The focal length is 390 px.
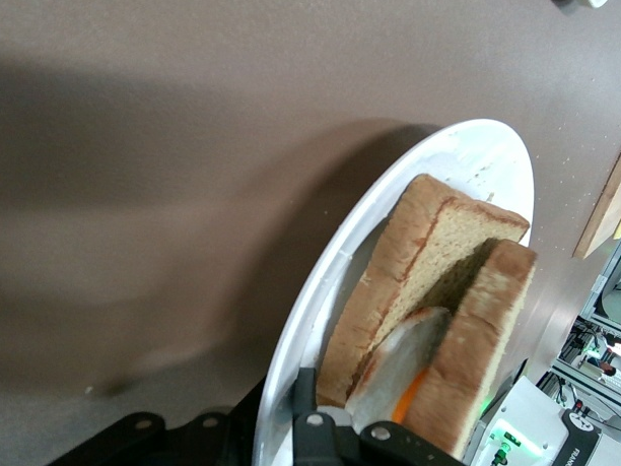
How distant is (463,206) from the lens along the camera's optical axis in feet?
0.465

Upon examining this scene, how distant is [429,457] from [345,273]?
0.228ft

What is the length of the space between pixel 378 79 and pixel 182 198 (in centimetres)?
8.6

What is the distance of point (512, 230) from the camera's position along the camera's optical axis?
183 mm

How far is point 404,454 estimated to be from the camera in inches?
3.86

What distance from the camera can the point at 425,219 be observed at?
0.137 m

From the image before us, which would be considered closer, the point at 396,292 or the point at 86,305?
the point at 86,305

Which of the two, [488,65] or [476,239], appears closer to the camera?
[476,239]

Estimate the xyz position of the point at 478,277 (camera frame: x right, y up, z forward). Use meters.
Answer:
(0.070, -0.019, 0.164)

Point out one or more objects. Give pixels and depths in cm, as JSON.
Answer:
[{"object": "fried egg", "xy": [404, 364], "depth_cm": 15.9}]

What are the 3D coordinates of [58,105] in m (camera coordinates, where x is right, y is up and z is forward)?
(-0.052, 0.027, 0.082)

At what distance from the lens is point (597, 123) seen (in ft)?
1.333

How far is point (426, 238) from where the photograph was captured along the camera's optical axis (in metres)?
0.138

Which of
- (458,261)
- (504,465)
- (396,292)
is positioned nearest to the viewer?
(396,292)

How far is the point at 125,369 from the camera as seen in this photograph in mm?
117

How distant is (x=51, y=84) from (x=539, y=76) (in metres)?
0.271

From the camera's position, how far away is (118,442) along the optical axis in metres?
0.100

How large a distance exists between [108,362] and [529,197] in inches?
8.17
